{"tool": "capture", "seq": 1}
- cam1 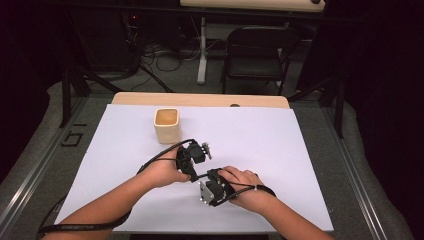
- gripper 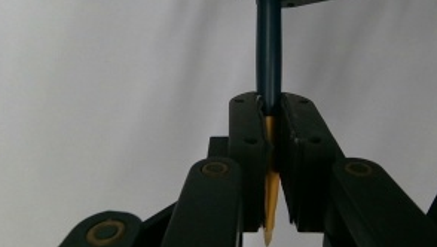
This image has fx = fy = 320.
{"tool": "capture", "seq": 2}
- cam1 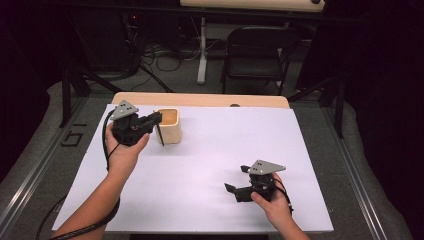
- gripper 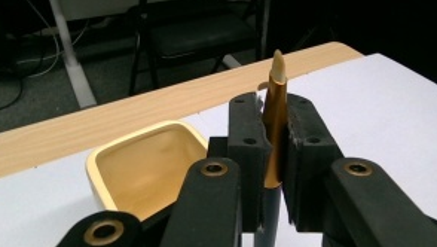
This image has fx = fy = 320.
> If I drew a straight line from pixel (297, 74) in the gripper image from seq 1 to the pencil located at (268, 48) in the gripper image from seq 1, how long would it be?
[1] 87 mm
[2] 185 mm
1
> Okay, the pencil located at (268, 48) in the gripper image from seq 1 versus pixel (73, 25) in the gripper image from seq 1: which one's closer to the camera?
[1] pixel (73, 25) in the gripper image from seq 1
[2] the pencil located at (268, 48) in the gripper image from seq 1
2
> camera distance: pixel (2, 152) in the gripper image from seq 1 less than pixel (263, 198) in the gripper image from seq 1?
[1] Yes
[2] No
2
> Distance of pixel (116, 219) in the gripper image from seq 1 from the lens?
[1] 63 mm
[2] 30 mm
1
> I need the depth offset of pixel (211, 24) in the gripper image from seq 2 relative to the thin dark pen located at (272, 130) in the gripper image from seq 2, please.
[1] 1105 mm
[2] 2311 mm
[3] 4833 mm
1
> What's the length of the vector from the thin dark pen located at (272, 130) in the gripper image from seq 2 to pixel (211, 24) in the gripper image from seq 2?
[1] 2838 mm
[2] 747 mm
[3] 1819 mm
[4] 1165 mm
4
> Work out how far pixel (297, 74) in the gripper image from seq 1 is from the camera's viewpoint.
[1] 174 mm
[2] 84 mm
1
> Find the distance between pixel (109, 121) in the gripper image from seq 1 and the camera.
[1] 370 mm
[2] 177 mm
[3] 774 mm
2
